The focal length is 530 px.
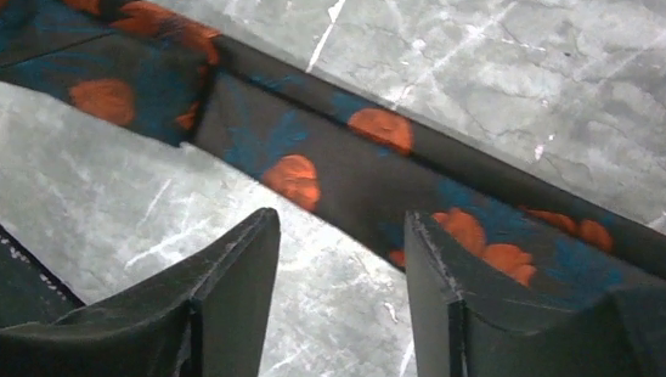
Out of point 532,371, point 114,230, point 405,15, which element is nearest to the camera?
point 532,371

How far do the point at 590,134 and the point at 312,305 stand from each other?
0.373 feet

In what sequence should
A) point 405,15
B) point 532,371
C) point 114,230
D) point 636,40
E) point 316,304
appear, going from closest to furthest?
point 532,371 → point 636,40 → point 405,15 → point 316,304 → point 114,230

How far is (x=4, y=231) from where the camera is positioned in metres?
0.277

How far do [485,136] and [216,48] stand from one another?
0.340ft

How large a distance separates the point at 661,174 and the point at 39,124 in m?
0.260

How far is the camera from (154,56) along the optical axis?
186 millimetres

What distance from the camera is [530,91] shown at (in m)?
0.159

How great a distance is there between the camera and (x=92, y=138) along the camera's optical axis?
9.48 inches

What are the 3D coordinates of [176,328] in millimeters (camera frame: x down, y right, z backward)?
(18, -20, -70)

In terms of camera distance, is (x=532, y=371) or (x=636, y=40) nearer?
(x=532, y=371)

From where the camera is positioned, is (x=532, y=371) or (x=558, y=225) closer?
(x=532, y=371)

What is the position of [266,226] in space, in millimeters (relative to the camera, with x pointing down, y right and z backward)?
(9, -16, -130)

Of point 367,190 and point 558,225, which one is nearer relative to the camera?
point 558,225

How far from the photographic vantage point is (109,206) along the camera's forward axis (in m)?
0.241

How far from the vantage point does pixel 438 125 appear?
0.172 metres

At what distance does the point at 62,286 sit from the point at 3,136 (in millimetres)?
80

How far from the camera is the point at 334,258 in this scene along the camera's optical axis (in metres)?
0.194

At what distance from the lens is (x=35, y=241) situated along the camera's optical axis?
265mm

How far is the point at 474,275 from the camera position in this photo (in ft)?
0.305

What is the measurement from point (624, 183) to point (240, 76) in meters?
0.135

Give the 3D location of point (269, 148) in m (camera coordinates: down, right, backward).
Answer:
(-0.015, -0.023, -0.197)

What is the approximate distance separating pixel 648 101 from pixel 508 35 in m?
0.045
